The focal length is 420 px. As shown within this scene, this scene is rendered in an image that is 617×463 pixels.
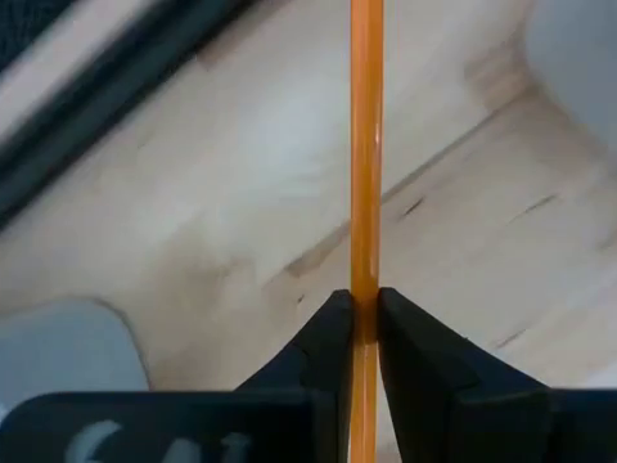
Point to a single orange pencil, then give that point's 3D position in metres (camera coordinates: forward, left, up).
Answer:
[364,153], at (0.094, -0.013, 0.018)

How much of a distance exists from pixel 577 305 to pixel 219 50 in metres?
0.195

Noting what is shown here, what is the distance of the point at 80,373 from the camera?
0.178 metres

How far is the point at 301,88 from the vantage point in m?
0.176

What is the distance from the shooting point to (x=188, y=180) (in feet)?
0.616

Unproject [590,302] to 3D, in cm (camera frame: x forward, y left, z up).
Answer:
(18.4, -12.9, -3.3)

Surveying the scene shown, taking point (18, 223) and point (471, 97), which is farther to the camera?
point (18, 223)

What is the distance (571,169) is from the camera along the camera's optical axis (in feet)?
0.569

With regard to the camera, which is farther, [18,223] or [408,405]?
[18,223]

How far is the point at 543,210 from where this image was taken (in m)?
0.178

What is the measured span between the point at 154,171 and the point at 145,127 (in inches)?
0.75

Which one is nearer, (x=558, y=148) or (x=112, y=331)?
(x=558, y=148)

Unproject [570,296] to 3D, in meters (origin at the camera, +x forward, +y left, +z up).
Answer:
(0.185, -0.120, -0.030)

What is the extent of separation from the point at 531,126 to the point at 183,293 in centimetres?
17.2

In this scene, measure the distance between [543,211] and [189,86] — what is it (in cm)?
16.2

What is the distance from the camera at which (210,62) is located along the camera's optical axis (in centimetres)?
17.7

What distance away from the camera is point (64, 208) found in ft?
0.640

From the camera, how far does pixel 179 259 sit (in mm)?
196
